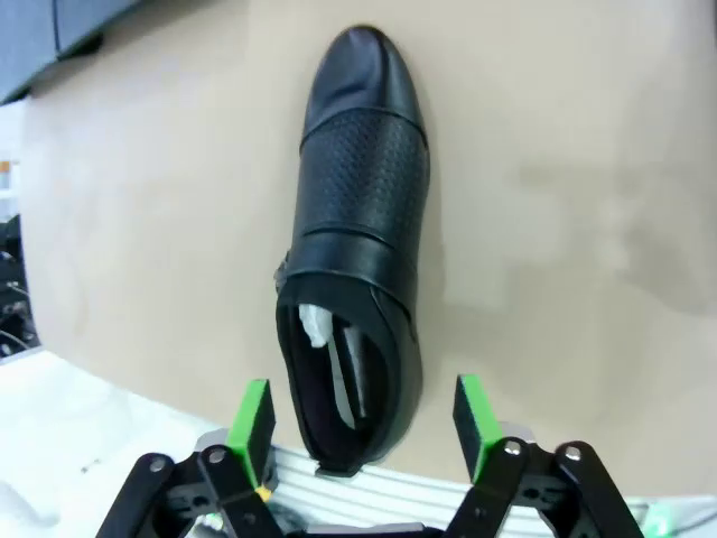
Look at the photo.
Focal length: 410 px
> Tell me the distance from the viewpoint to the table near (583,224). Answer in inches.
8.8
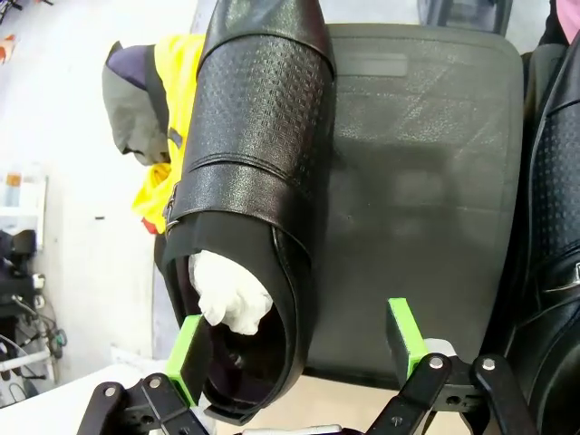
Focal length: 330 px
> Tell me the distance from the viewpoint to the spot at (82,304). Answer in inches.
64.1
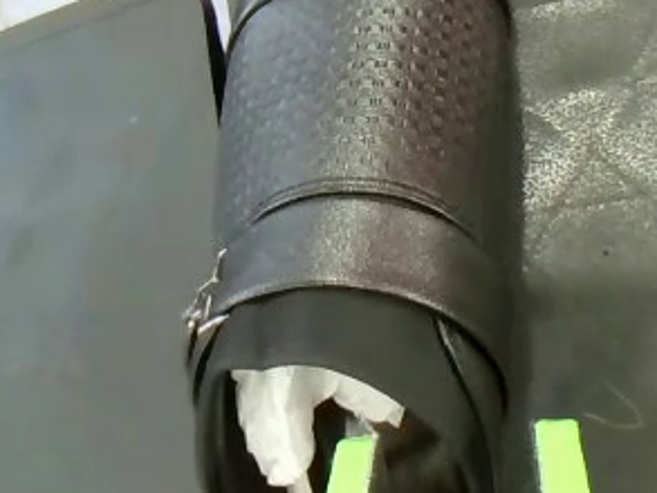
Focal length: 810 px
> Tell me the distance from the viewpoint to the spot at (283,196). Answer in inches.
7.1
